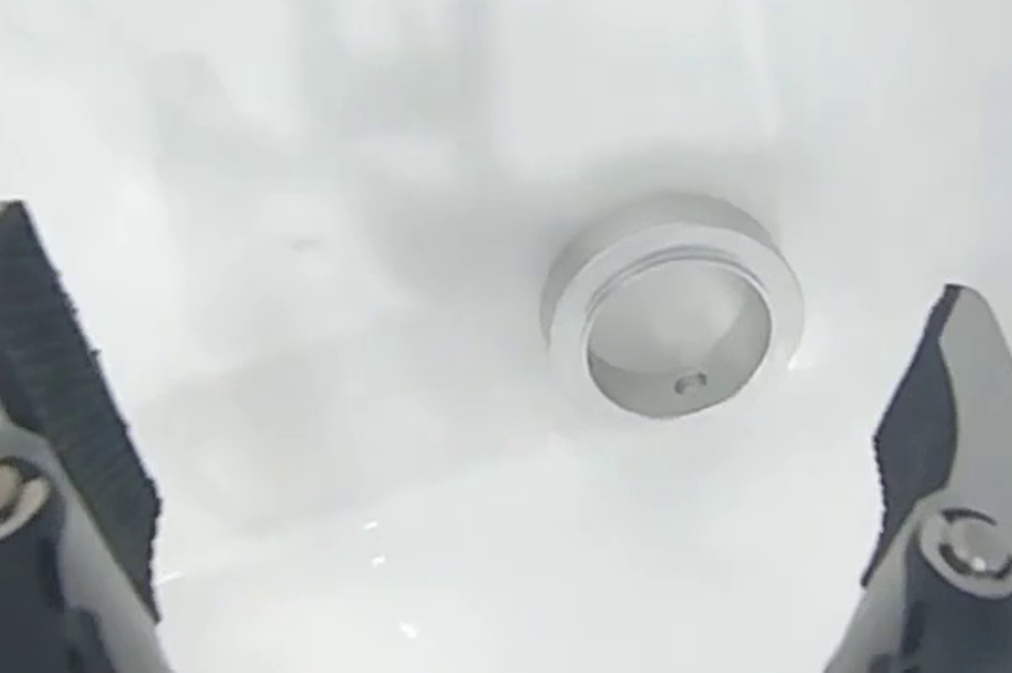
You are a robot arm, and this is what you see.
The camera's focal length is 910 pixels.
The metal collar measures 47mm across.
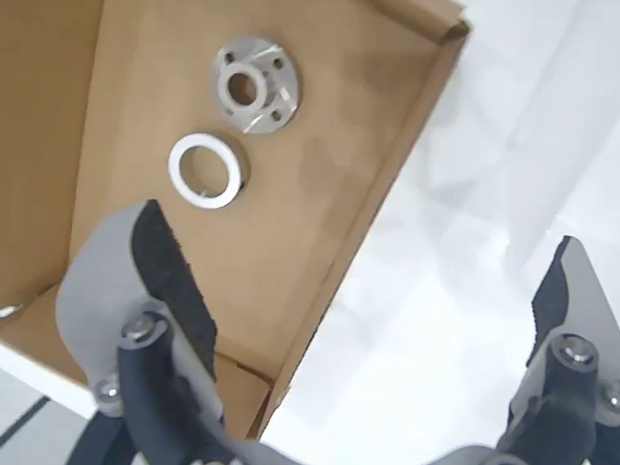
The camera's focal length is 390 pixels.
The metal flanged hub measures 47mm across.
